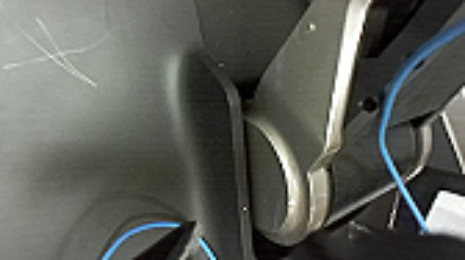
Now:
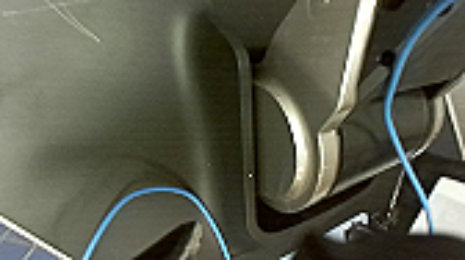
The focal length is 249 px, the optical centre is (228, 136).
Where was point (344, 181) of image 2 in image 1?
[337, 211]
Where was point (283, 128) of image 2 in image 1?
[275, 166]
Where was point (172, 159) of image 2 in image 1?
[168, 194]
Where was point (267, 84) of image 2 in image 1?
[257, 121]
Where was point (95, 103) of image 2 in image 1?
[91, 144]
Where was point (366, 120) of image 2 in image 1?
[355, 154]
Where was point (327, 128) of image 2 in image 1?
[316, 167]
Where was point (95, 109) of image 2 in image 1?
[91, 150]
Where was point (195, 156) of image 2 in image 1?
[190, 190]
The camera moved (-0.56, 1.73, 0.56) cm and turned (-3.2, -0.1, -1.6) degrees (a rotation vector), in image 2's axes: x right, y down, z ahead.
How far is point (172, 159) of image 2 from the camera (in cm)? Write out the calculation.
Same point in image 1: (168, 194)
Lens distortion: small
Without the rotation = (168, 194) rotated by (3.2, 0.1, 1.6) degrees = (168, 178)
Disparity in y = 178 − 159 = 19 px
Pixels from centre = 178 − 136 = 42 px
Depth = (focal length × move down − pixels from centre × move ahead) / disparity = (249 × 1.73 − 42 × 0.56) / 19 = (430.77 − 23.52) / 19 = 407.25 / 19 = 21.4 cm
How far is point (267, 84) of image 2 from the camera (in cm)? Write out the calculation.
Same point in image 1: (257, 121)
Lens distortion: small
Without the rotation = (257, 121) rotated by (3.2, 0.1, 1.6) degrees = (258, 108)
Disparity in y = 108 − 84 = 24 px
Pixels from centre = 108 − 136 = -28 px
Depth = (focal length × move down − pixels from centre × move ahead) / disparity = (249 × 1.73 − (-28) × 0.56) / 24 = (430.77 − (-15.68)) / 24 = 446.45 / 24 = 18.6 cm
